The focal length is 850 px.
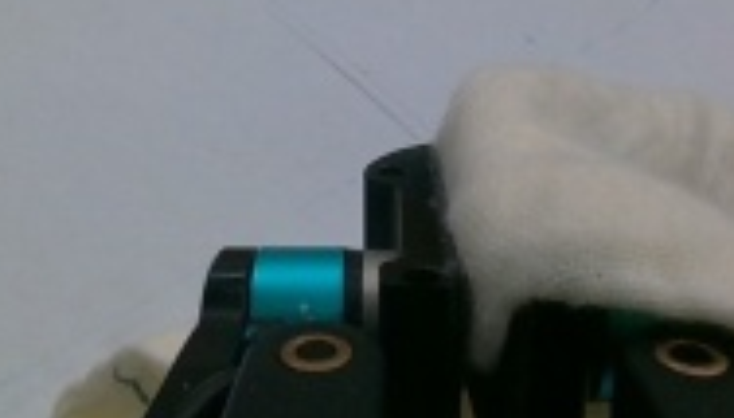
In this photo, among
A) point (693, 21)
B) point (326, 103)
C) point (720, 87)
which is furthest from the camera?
point (693, 21)

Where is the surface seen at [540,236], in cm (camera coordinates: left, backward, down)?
(-1.7, -8.4, 0.3)

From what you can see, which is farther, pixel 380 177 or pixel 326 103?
pixel 326 103

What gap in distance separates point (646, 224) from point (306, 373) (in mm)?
38

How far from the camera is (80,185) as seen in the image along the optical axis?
8.08 inches

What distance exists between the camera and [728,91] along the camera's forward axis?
259 mm

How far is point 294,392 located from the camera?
0.220 feet

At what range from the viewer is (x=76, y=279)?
18.7 centimetres

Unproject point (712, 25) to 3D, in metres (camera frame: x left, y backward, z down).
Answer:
(-0.116, -0.283, -0.062)

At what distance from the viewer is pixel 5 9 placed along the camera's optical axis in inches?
9.64

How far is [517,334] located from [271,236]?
0.407ft

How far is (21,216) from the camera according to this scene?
19.7 cm

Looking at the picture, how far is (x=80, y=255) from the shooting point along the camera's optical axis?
0.191 metres

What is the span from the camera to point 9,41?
23.6 centimetres

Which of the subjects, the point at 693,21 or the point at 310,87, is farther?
the point at 693,21

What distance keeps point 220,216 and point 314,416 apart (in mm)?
143

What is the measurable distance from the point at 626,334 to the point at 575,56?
0.648 feet
